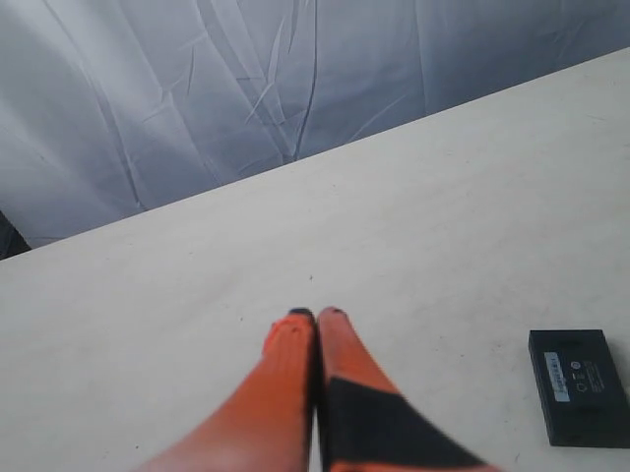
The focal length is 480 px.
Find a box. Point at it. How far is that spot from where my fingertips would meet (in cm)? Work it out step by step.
Where the fingertips would meet: at (319, 343), depth ≈ 12.0 cm
Box: at (580, 385), depth ≈ 35.4 cm
Ahead = object depth - fingertip depth = 35.4 - 12.0 = 23.4 cm
Right of the fingertips ≈ 19.1 cm
Down from the fingertips ≈ 9.2 cm
Straight-line distance = sqrt(ahead^2 + right^2 + down^2) = sqrt(23.4^2 + 19.1^2 + 9.2^2) = 31.6 cm
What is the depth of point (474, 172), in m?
0.610
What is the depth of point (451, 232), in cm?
53.7
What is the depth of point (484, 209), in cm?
55.3
